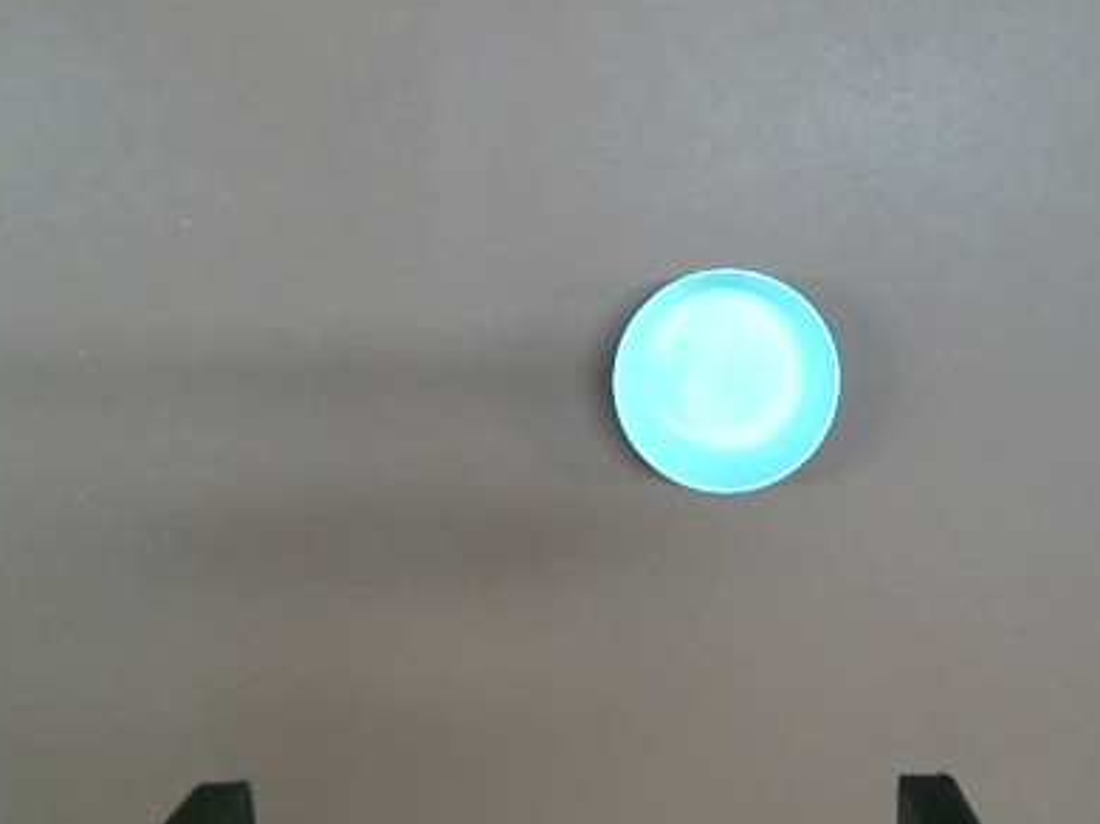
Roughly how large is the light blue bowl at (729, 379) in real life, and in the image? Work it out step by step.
Real span ≈ 12.5 cm
Edge pixels: (613, 380), (839, 380)
Apparent span = 839 - 613 = 226 px
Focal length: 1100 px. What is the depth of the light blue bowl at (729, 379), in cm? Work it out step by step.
Depth = focal length * real span / apparent span = 1100 * 12.5 / 226 = 60.8 cm
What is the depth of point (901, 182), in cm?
60.4
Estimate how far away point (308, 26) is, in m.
0.600
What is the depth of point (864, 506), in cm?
63.6
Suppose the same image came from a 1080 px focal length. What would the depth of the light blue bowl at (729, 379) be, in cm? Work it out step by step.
Depth = focal length * real span / apparent span = 1080 * 12.5 / 226 = 59.7 cm
